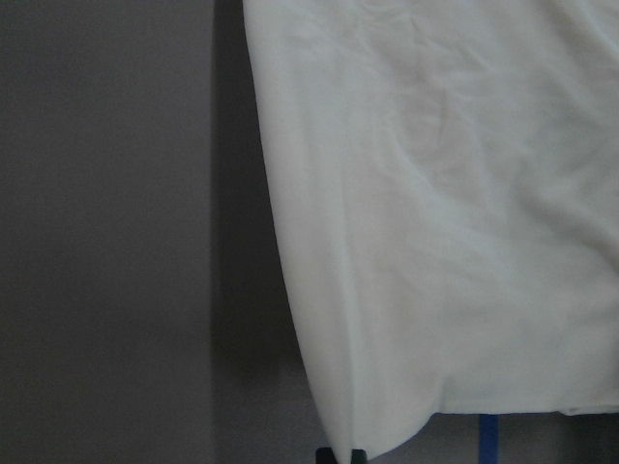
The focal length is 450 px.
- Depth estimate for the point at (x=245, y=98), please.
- It's roughly 200 mm from the lens.
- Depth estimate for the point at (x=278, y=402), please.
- It's roughly 192 mm from the lens.
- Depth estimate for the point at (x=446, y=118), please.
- It's roughly 215 mm from the lens.
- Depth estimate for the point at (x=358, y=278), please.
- It's roughly 190 mm from the lens.
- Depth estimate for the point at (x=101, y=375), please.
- It's roughly 176 mm from the lens.
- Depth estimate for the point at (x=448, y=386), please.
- It's roughly 197 mm from the lens.
